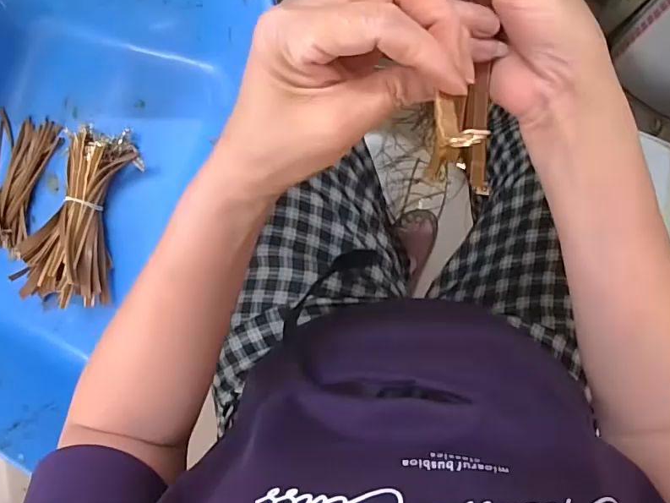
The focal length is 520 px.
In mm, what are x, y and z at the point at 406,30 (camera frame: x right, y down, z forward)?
(25, -79, 172)

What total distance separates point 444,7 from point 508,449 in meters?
0.209

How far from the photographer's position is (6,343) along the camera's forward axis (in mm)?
585

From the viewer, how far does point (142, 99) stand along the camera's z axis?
0.609 metres

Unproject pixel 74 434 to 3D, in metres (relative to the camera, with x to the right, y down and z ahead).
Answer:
(-0.166, 0.112, 0.282)

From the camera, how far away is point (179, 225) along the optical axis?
0.807 feet

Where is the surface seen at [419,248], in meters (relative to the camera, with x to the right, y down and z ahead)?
(0.155, -0.005, 0.946)

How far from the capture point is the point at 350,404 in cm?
30.1

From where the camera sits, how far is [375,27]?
0.553ft

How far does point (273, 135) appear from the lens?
7.79 inches

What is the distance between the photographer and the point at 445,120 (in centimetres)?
19.0

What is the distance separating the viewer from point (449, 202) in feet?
3.281

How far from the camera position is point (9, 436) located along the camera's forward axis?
496mm

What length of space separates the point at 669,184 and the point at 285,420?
70.4 centimetres
